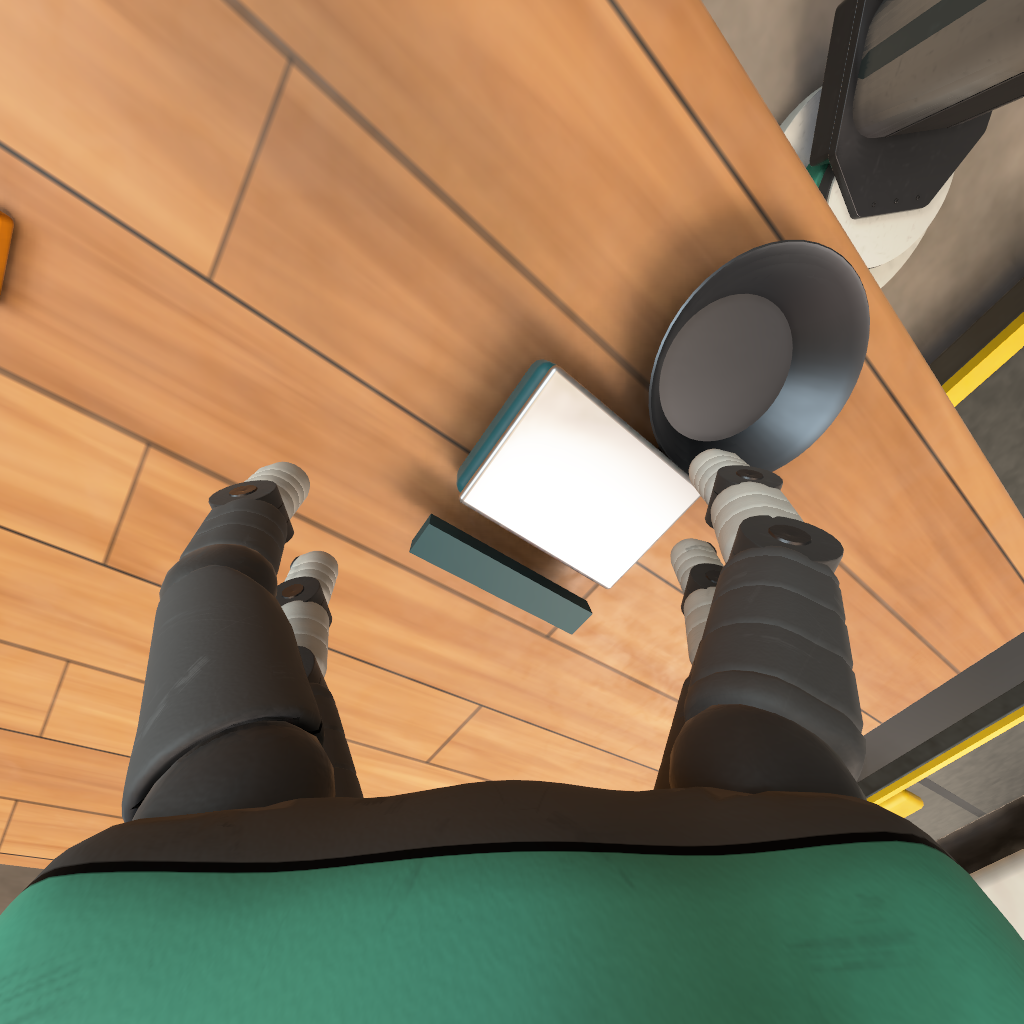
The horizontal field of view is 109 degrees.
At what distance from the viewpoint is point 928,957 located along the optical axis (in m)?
0.022

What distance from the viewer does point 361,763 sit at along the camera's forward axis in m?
0.397

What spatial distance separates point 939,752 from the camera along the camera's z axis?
1.943 meters

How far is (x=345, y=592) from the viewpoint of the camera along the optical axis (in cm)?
29.7

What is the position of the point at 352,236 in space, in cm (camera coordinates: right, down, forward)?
(-8.7, -15.0, 19.7)

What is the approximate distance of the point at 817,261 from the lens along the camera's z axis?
202mm

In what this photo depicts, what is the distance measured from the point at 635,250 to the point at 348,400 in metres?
0.199

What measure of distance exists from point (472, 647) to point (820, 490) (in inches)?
13.21

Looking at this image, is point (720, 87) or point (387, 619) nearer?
point (720, 87)

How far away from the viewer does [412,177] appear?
0.189 m

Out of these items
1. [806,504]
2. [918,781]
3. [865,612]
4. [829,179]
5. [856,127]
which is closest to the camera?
[806,504]

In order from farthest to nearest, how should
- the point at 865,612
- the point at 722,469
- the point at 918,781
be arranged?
the point at 918,781 > the point at 865,612 > the point at 722,469

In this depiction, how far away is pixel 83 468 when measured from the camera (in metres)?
0.232

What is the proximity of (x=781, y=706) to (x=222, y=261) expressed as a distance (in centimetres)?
28.9

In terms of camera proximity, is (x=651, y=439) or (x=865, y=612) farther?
(x=865, y=612)

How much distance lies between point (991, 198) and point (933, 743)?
2557 mm

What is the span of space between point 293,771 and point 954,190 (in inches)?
65.12

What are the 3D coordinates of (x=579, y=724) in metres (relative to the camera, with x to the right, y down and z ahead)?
(0.077, 0.243, 0.412)

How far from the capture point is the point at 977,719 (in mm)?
1898

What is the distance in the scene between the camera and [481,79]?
0.176 m

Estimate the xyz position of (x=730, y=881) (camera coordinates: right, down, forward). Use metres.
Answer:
(0.016, 0.027, 0.026)

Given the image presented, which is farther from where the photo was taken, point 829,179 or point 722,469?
point 829,179

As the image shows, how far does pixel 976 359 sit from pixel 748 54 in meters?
0.917
